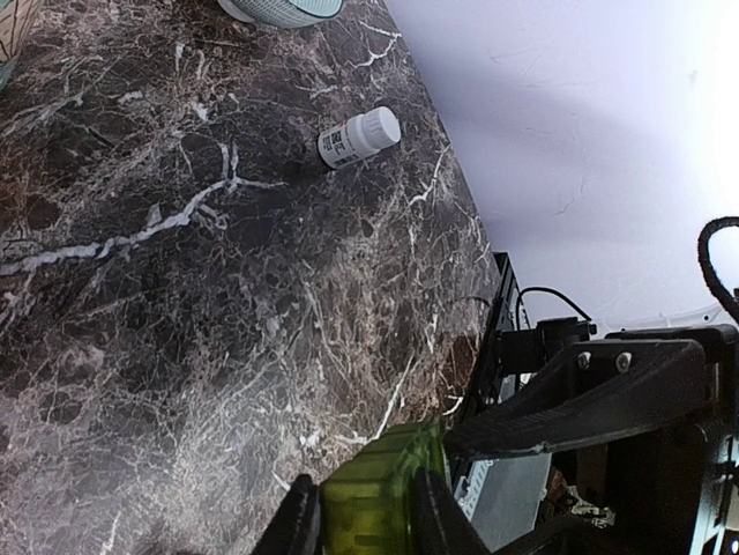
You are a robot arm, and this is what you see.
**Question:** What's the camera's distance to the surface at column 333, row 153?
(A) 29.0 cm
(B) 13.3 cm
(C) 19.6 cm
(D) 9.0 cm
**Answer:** A

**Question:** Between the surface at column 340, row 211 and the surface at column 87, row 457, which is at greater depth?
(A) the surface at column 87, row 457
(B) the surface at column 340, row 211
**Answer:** B

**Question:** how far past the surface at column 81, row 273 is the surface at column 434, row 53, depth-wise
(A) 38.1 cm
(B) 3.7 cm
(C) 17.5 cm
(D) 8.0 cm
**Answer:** A

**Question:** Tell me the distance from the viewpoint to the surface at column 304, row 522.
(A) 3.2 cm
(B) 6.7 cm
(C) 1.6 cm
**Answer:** B

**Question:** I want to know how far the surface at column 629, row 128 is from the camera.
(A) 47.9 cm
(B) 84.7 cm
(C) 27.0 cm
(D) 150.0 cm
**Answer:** A

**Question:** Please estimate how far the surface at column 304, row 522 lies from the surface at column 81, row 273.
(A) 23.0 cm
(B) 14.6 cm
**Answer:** B

